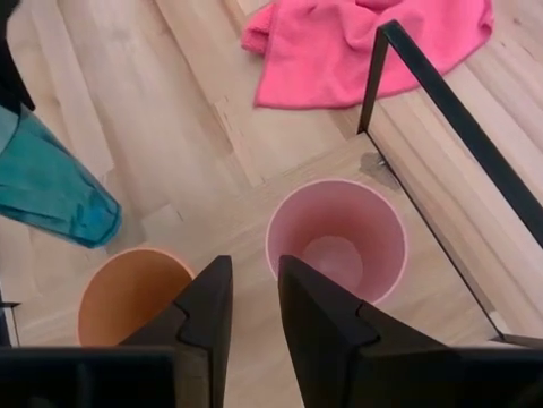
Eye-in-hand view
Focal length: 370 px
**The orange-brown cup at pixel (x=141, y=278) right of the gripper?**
No

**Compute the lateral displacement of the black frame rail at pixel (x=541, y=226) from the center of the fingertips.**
Roughly 12.9 cm to the right.

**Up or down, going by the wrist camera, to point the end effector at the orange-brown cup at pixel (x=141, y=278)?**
Down, in the camera frame.

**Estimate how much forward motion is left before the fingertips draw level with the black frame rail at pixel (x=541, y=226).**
That'd be 5.3 cm.

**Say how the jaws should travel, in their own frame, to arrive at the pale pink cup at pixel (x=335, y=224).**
You'd move 7.6 cm to the right, 6.0 cm down and 17.5 cm forward.

